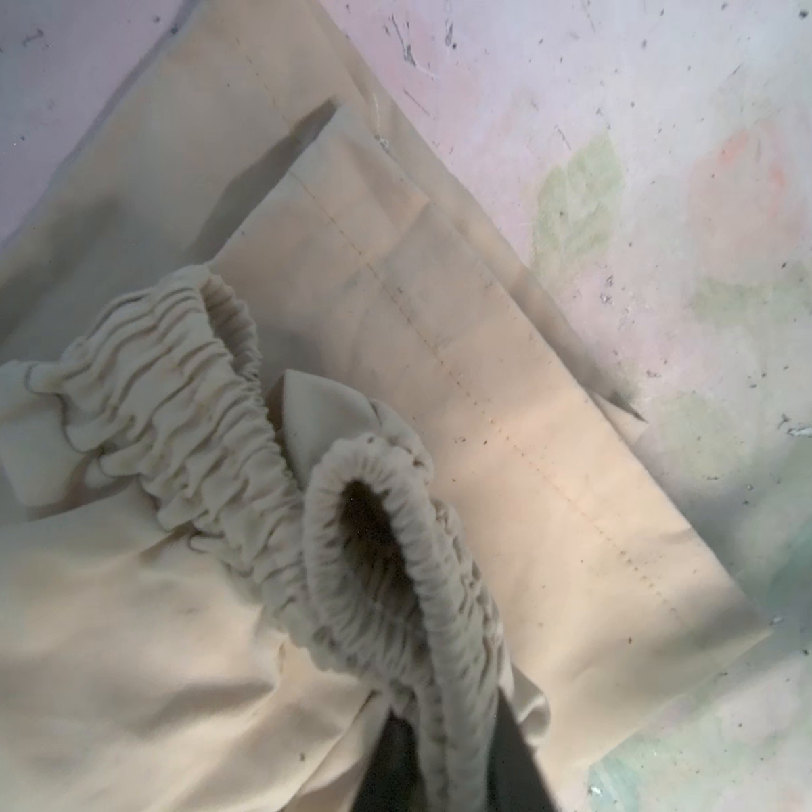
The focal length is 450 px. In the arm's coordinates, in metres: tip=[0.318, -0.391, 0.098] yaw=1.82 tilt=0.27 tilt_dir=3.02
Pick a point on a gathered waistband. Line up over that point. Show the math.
Gathered waistband: pixel (207, 435)
Spot straight below the gripper: (443, 705)
Gap right in the image ≈ -0.054 m
Gap up in the image ≈ 0.048 m
Image right, in the arm's axes = (cos(yaw), sin(yaw)) = (cos(1.82), sin(1.82)) = (-0.247, 0.969)
Image up, in the arm's axes = (-sin(yaw), cos(yaw)) = (-0.969, -0.247)
Move = gap right × image right + gap up × image up = -0.054 × (-0.247, 0.969) + 0.048 × (-0.969, -0.247) = (-0.033, -0.064) m
Goal = tip + move = (0.318, -0.391) + (-0.033, -0.064) = (0.285, -0.455) m
Length of the move = √((-0.033)² + (-0.064)²) = 0.072 m
Lined up already (within 0.02 m)? 0.072 ≥ 0.02, so no
